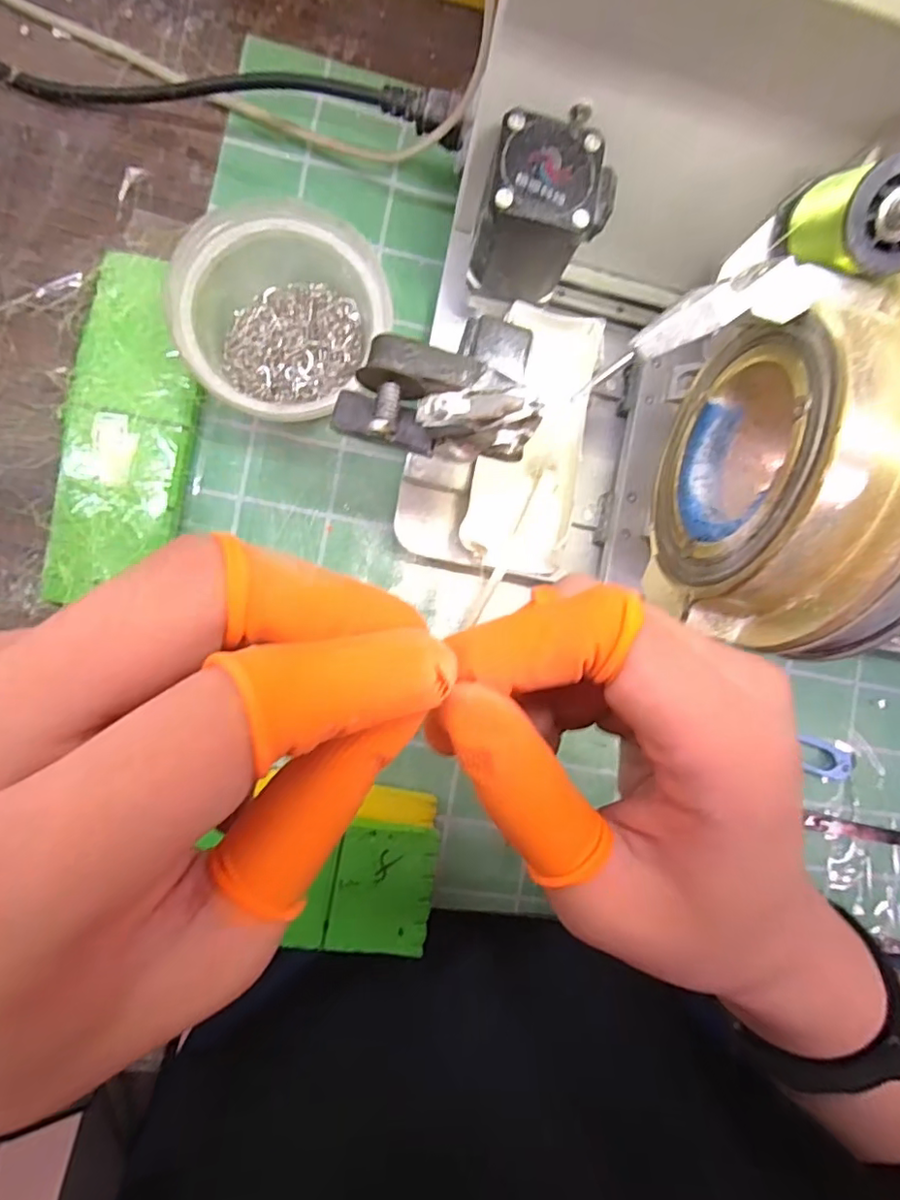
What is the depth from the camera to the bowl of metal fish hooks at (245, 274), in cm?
29.1
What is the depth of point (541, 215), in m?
0.22
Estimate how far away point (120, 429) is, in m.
0.29
